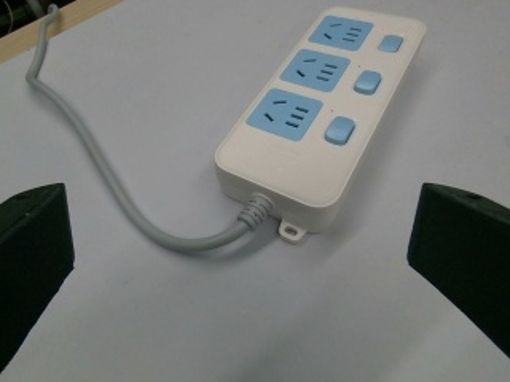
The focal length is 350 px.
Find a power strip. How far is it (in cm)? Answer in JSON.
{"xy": [290, 150], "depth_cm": 18.5}
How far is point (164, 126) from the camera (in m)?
0.251
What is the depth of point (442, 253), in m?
0.084
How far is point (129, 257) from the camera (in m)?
0.196
